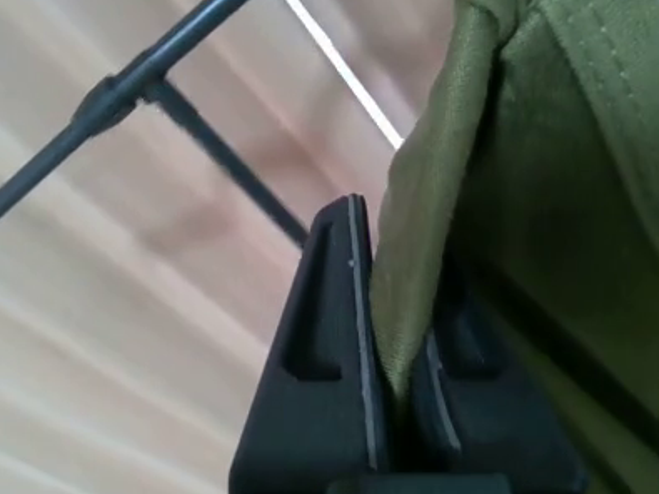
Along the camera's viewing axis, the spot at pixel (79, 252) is 84 cm out.
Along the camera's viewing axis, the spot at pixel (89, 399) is 101 cm out.
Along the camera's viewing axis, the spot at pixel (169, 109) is 46 cm out.
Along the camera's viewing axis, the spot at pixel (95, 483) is 115 cm out.
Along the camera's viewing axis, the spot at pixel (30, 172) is 48 cm out.
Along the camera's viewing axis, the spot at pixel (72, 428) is 105 cm out.
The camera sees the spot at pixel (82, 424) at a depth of 105 cm.
